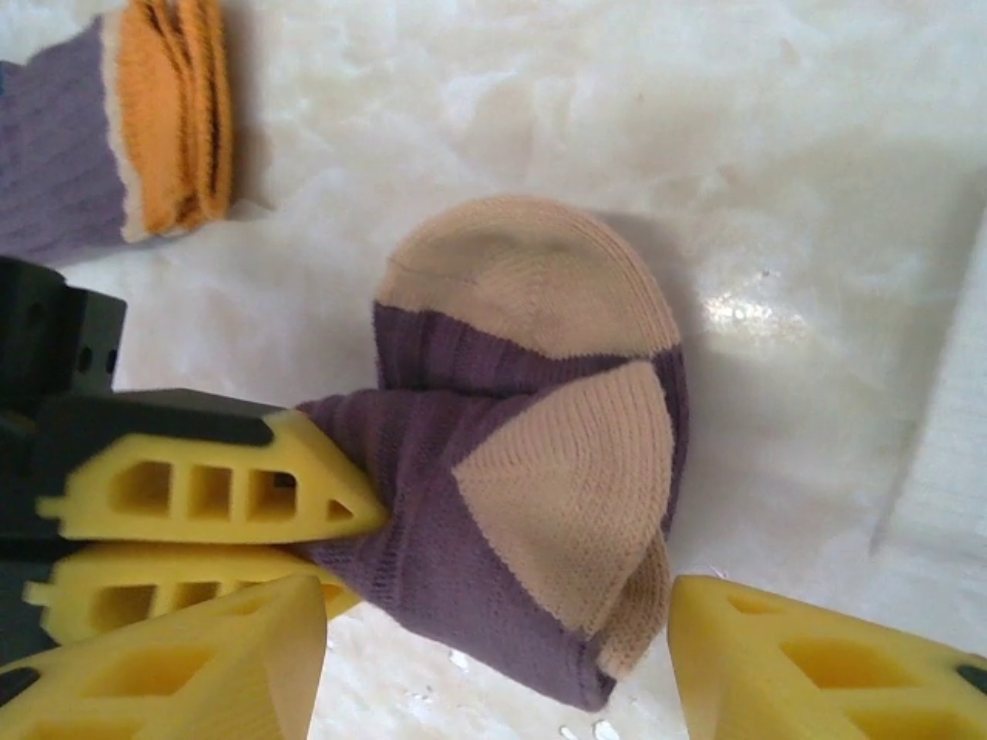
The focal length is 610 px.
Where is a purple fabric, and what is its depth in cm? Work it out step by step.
Position in the image: (59, 181)
Edges: (62, 43), (62, 262)
Apparent size = 262 - 43 = 219 px
True size: about 8.6 cm
Depth = focal length * true size / apparent size = 610 * 8.6 / 219 = 24.0 cm
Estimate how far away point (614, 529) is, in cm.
10.4
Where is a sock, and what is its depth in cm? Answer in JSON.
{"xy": [114, 116], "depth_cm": 22.0}
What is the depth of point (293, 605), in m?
0.081
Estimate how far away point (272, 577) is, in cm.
12.3
